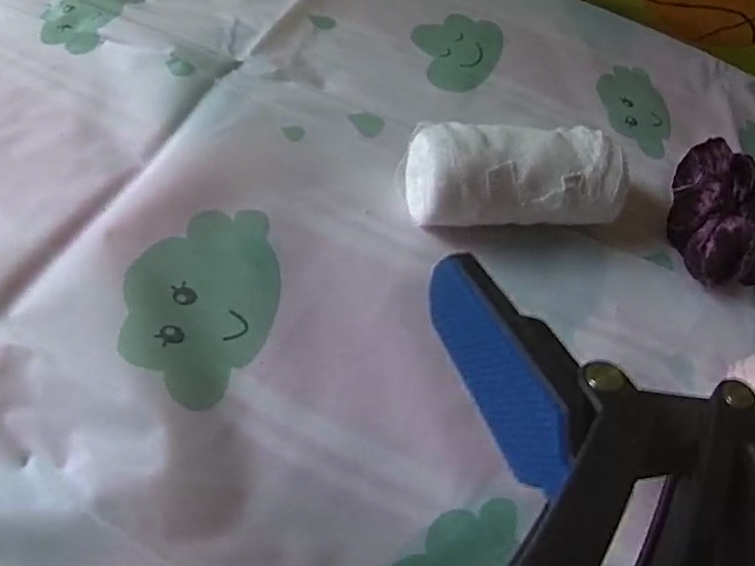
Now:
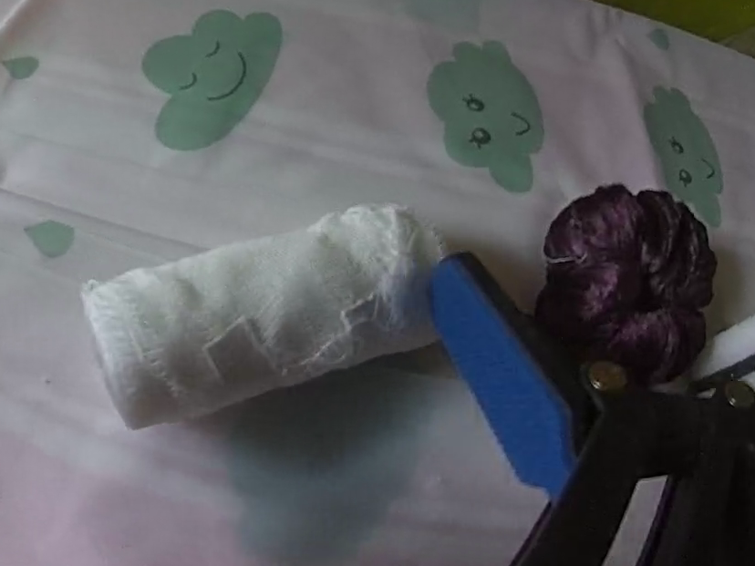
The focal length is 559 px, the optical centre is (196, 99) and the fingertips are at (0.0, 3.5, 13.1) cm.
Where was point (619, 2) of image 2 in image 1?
[726, 58]
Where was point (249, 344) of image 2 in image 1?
[510, 178]
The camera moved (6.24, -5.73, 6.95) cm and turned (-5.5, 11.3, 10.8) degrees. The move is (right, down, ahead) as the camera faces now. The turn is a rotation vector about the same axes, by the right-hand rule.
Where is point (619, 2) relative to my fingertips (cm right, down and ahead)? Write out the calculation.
Match in image 1: (726, 58)
Lens distortion: too large to triangulate
Estimated depth ~ 20.0 cm
Right of the camera ~ 19.5 cm
Down from the camera ~ -4.5 cm
From the fingertips = (right, down, depth) - fingertips = (19.5, -4.5, 20.0) - (0.0, 3.5, 13.1) = (19.5, -8.0, 6.9) cm
If I closed now, would that point be between the fingertips? no
